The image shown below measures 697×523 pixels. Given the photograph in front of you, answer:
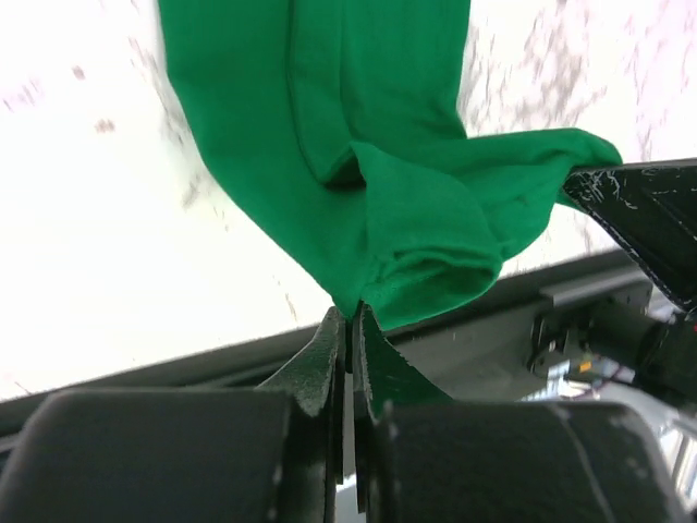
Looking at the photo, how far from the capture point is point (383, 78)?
272 millimetres

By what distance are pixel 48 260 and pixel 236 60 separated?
0.472 feet

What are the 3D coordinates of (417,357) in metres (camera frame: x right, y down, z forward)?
(0.054, 0.081, 0.366)

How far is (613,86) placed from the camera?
38.7cm

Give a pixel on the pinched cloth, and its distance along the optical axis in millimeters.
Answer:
(425, 262), 153 millimeters

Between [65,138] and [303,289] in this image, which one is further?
[303,289]

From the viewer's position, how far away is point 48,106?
19.9 centimetres

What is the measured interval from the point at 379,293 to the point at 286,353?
0.173 m

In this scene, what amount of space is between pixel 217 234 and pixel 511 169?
6.60 inches

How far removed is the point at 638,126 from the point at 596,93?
0.083m

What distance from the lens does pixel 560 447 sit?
0.102 ft

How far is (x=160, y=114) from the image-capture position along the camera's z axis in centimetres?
22.3

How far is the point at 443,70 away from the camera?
28.9 cm

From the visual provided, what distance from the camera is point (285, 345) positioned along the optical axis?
0.995 feet

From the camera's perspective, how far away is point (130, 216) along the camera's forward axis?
23.0 cm

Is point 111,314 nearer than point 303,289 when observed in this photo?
Yes

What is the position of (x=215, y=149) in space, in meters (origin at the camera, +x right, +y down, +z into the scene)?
(-0.074, -0.061, 0.227)

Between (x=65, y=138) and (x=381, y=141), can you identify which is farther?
(x=381, y=141)
